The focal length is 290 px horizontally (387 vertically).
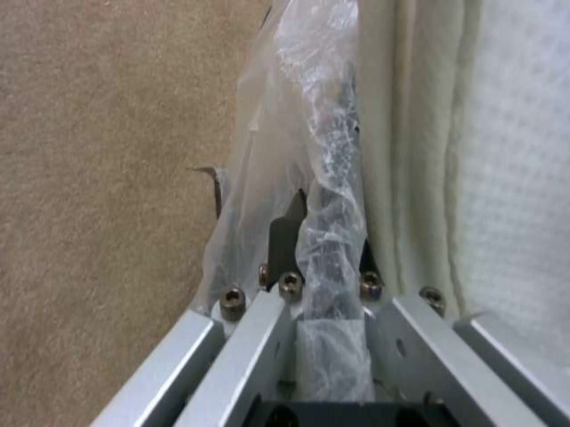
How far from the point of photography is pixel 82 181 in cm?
30.5

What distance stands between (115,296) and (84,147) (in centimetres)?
12.8

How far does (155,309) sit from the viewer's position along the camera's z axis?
31.0cm

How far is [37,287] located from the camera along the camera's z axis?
0.269 m

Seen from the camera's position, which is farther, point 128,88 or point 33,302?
point 128,88

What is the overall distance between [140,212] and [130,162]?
46 millimetres

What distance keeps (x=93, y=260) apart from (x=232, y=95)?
0.237 meters

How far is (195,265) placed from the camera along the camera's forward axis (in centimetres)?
33.9

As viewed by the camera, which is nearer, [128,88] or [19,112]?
[19,112]

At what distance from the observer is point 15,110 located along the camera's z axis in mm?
292

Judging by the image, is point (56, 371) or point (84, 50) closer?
point (56, 371)

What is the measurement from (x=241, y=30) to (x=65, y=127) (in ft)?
0.870

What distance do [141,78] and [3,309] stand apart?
0.757ft

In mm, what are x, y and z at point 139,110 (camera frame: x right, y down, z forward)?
(-177, -96, 351)

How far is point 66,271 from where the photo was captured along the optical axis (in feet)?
0.924

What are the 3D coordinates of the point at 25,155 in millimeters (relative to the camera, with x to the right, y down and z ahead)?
(-262, -45, 288)

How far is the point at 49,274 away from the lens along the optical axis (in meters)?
0.275

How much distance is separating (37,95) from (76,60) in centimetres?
5.1

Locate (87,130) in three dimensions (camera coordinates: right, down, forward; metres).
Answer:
(-0.221, -0.072, 0.319)

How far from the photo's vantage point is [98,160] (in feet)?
1.041

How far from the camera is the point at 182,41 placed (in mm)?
398
